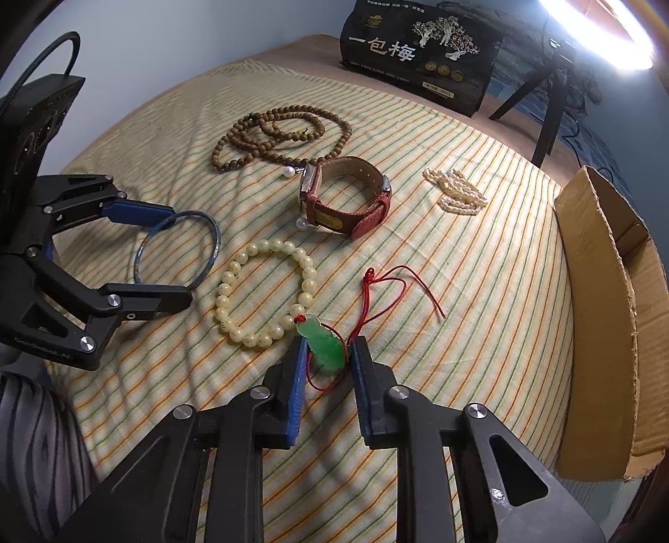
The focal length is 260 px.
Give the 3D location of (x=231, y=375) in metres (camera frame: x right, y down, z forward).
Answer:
(-0.049, 0.049, 0.116)

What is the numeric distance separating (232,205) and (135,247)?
0.273 ft

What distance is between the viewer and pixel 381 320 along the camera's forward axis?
130mm

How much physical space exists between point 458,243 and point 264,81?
33.1cm

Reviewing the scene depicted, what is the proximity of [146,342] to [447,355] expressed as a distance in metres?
0.17

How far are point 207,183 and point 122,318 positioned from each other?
125 millimetres

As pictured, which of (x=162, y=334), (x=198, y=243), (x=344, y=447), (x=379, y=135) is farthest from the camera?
(x=379, y=135)

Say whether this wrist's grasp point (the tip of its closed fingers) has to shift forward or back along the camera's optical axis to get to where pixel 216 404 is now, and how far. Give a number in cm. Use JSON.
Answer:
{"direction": "back", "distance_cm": 2.1}

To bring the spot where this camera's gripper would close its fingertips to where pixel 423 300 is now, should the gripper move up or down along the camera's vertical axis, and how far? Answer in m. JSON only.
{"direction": "up", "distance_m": 0.024}

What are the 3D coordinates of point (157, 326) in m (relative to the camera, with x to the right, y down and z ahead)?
(-0.102, 0.029, 0.126)

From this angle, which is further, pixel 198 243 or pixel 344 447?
pixel 198 243

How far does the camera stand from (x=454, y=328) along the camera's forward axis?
0.13 metres

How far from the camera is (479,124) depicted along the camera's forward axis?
0.853 feet

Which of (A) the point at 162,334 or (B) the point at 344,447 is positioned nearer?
(B) the point at 344,447

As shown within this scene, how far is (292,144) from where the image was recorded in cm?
20.0

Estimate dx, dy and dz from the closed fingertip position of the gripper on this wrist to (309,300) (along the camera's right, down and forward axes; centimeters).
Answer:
(-1.1, -2.5, 0.3)

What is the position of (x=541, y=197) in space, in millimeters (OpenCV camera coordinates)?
(219, -83, 189)

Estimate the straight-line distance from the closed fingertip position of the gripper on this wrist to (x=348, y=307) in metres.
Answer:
0.02

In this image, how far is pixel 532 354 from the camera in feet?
0.39

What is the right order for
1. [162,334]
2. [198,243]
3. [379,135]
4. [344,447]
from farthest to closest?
1. [379,135]
2. [198,243]
3. [162,334]
4. [344,447]

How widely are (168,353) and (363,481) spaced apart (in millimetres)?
122

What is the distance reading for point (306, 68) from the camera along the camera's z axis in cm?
31.2

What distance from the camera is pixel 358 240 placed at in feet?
0.50

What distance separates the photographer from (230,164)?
0.18 metres

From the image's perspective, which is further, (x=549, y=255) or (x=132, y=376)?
(x=549, y=255)

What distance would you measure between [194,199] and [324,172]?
101 millimetres

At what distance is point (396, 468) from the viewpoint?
0.312 feet
